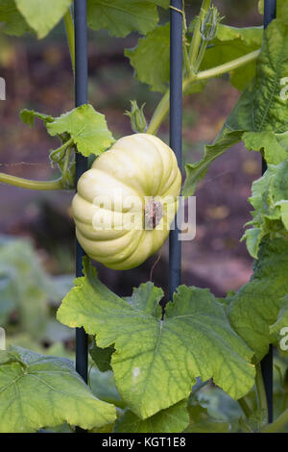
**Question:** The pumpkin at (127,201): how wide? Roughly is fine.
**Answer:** 159 millimeters

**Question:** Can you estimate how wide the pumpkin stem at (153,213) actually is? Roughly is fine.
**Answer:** 21 millimeters

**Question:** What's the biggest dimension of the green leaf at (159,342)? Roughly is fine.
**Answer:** 237 millimeters

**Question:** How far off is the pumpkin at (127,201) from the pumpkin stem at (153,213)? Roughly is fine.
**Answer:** 46 millimeters

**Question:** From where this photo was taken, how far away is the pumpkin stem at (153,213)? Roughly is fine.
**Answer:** 1113 millimeters

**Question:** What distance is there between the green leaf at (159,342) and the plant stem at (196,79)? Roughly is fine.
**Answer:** 341 millimeters

